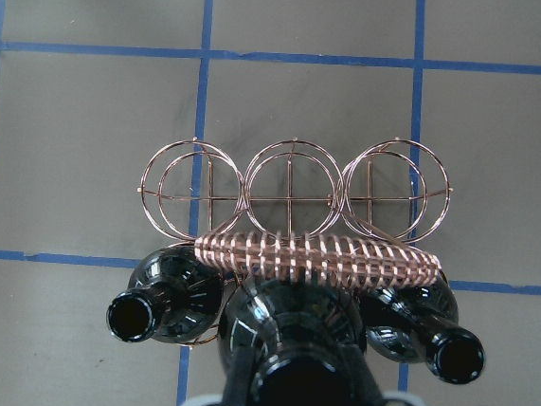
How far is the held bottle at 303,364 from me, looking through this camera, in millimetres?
119 millimetres
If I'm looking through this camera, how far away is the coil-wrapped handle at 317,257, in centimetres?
15.6 centimetres
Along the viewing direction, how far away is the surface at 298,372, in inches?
4.7 inches
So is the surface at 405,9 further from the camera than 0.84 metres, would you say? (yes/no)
no
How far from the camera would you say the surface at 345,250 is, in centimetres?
16.4 centimetres
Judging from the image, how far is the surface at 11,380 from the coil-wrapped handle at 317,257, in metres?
0.485 metres
